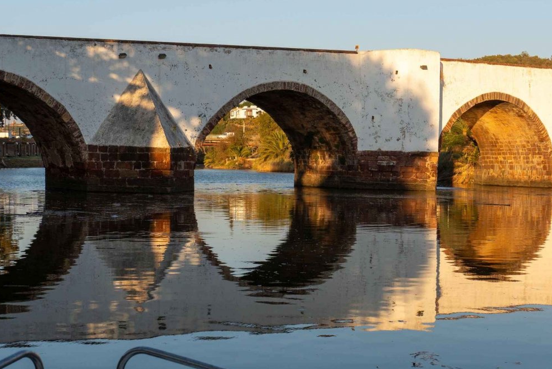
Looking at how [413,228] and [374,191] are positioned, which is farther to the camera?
[374,191]

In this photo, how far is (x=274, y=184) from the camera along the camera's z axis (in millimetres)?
34346

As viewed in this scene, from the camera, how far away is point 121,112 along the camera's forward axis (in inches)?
855

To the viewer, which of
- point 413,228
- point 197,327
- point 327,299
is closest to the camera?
point 197,327

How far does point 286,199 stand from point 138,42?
226 inches

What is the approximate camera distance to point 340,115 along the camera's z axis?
2480 centimetres

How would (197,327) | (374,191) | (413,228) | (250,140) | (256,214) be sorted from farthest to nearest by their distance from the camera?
(250,140) → (374,191) → (256,214) → (413,228) → (197,327)

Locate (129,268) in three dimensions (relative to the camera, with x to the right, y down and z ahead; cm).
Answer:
(-150, 86, 849)

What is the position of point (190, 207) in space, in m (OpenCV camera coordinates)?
(-1.82, 0.50, 17.93)

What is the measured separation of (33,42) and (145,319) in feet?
53.3

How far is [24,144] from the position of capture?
239 feet

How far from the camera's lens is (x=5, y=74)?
66.6 ft

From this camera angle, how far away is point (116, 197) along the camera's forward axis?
2027 centimetres

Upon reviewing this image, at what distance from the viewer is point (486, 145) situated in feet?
106

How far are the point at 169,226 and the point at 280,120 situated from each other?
15.5 meters

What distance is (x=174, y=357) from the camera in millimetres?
2532

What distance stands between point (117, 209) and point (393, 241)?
6.87 metres

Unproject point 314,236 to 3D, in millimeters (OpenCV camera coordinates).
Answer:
(553, 753, 12084)

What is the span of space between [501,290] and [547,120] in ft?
72.6

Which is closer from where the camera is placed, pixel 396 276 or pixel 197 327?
pixel 197 327

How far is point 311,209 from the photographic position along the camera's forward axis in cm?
1818

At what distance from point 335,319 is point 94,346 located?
6.27 feet

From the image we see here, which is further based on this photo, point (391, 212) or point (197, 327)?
point (391, 212)
